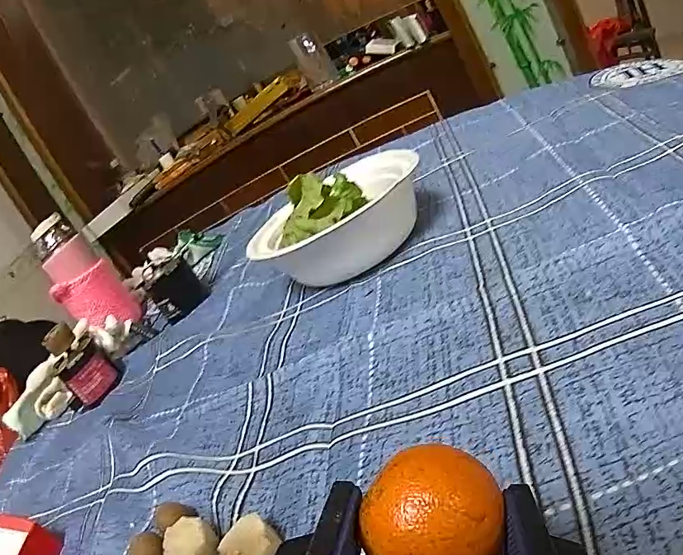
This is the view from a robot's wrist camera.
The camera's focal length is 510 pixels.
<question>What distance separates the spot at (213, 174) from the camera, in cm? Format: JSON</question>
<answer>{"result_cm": 130.3}</answer>
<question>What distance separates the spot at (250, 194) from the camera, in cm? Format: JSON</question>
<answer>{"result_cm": 130.8}</answer>
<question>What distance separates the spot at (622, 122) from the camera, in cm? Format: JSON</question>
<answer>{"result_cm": 36.5}</answer>
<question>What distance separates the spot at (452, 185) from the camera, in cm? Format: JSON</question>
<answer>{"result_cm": 43.0}</answer>
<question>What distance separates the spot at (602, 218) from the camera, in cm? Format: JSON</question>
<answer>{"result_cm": 27.2}</answer>
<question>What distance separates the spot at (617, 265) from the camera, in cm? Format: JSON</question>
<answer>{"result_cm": 23.0}</answer>
